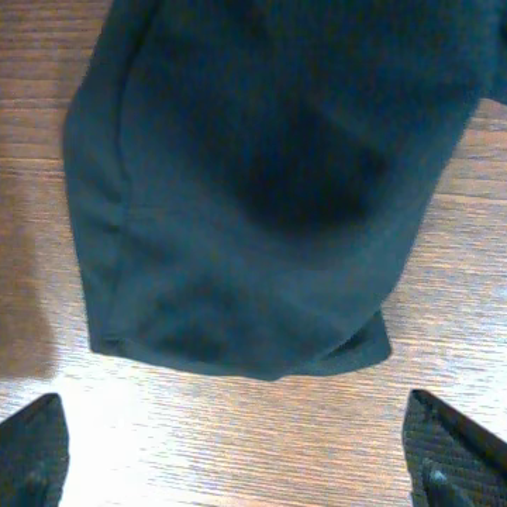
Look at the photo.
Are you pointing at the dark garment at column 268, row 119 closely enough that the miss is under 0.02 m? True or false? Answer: false
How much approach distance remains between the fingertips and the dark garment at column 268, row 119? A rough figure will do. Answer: 9 cm
